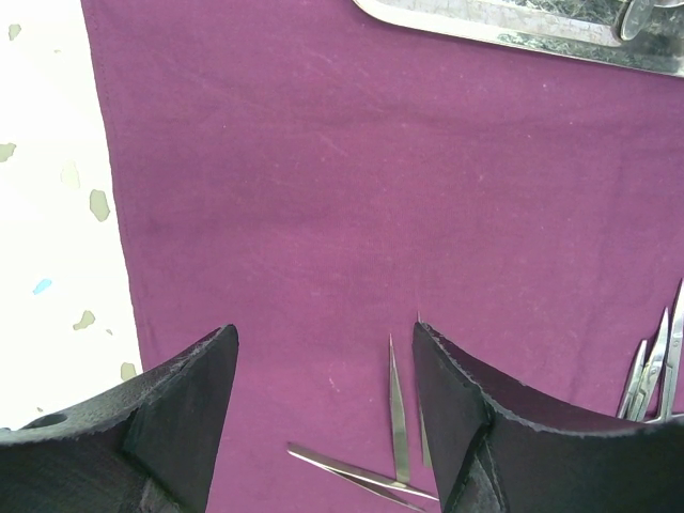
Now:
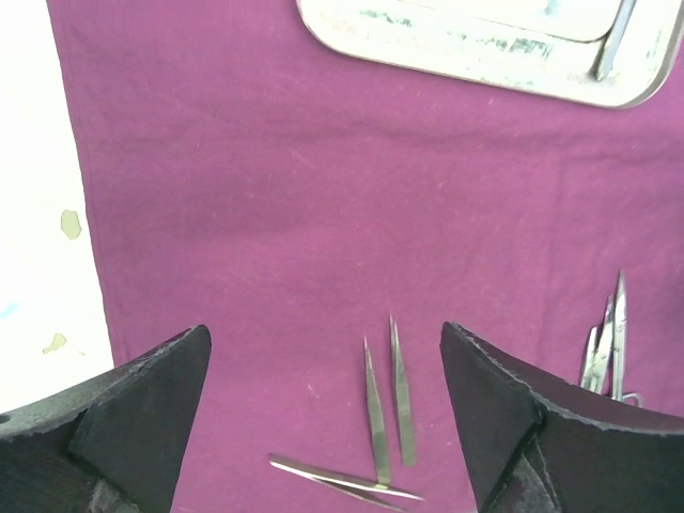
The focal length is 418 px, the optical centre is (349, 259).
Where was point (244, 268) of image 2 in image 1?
[268, 257]
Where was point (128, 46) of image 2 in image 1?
[156, 22]
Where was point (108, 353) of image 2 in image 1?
[133, 332]
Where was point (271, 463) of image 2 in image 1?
[289, 452]
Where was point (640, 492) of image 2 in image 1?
on the gripper
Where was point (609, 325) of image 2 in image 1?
[663, 339]
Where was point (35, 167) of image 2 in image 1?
[66, 146]
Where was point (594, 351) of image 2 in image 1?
[643, 365]
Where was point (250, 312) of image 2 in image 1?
[273, 301]
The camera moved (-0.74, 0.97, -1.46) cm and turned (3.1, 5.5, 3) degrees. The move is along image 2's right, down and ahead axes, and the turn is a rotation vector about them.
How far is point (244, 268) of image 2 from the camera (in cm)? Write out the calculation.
In image 1: (268, 257)
Lens distortion: small
With the camera's turn undone = (268, 257) rotated by (-3.1, -5.5, -3) degrees = (226, 285)
Shift in x = 226 - 244 = -18 px
Pixels from centre = 226 - 349 = -123 px
Depth = (focal length * move right - pixels from centre * move ahead) / shift = (418 * (-0.74) - (-123) * (-1.46)) / (-18) = (-309.32 - 179.58) / (-18) = -488.9 / (-18) = 27.2 cm
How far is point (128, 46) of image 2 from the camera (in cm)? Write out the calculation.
In image 1: (156, 22)
Lens distortion: small
With the camera's turn undone = (156, 22) rotated by (-3.1, -5.5, -3) degrees = (99, 51)
Shift in x = 99 - 128 = -29 px
Pixels from centre = 99 - 349 = -250 px
Depth = (focal length * move right - pixels from centre * move ahead) / shift = (418 * (-0.74) - (-250) * (-1.46)) / (-29) = (-309.32 - 365) / (-29) = -674.32 / (-29) = 23.3 cm
